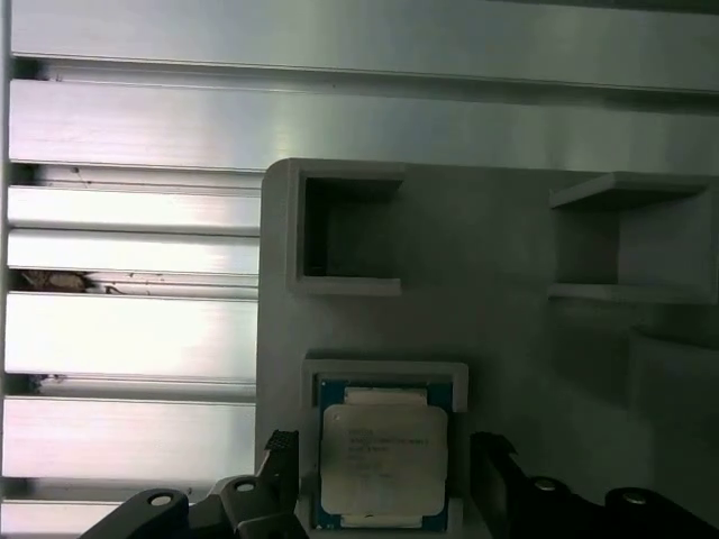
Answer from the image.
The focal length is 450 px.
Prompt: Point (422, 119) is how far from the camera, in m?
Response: 0.169 meters.

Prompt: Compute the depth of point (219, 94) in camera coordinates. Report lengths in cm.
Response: 16.7 centimeters.

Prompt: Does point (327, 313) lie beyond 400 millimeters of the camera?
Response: No.

